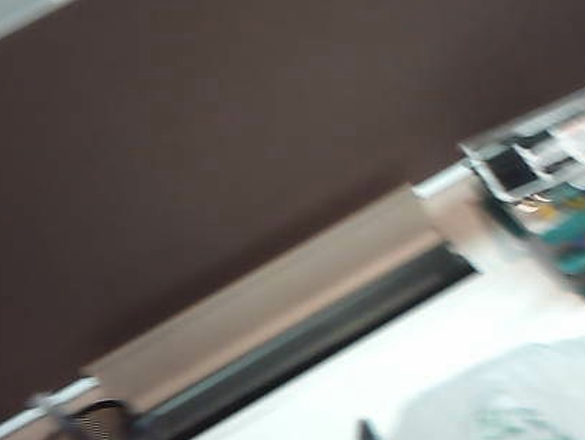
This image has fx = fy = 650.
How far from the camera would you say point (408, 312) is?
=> The depth at point (408, 312) is 23.0 inches.
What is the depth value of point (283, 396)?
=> In camera coordinates, point (283, 396) has a depth of 22.6 inches.
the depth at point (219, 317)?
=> Point (219, 317) lies at roughly 25.4 inches from the camera.
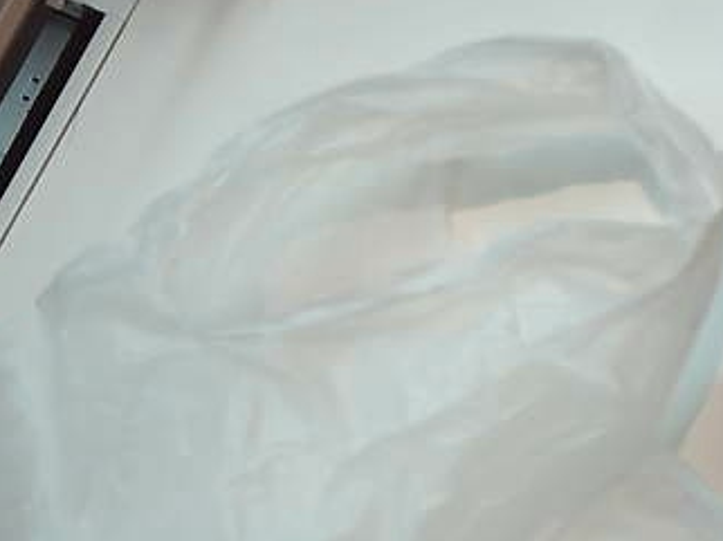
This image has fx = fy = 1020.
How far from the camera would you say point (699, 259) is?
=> The depth at point (699, 259) is 9.2 inches.
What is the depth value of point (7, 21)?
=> In camera coordinates, point (7, 21) has a depth of 19.2 inches.
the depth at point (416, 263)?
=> Point (416, 263) lies at roughly 11.0 inches from the camera.
